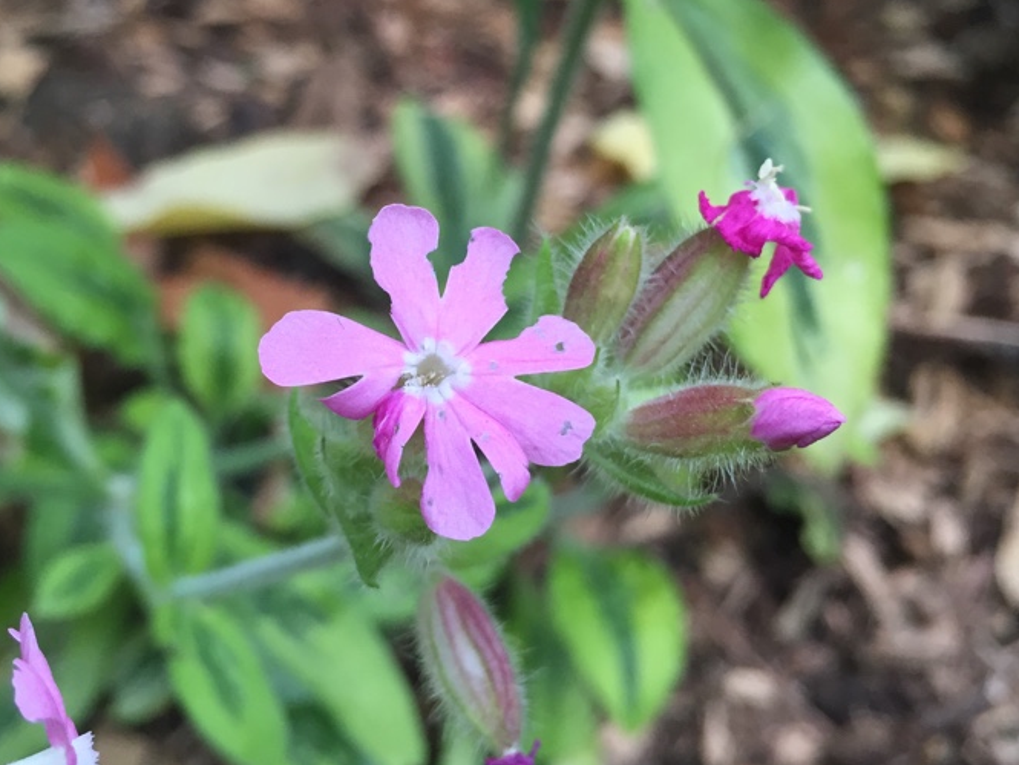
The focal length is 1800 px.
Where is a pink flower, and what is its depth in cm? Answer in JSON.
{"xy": [442, 373], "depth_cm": 12.2}
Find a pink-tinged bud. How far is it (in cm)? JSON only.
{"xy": [469, 663], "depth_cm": 14.0}
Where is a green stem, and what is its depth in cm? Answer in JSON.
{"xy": [259, 571], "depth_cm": 16.3}
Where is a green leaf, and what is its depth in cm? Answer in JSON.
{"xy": [791, 128], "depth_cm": 19.2}
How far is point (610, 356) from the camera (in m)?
0.14
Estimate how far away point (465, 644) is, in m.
0.14
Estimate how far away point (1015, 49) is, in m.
0.27
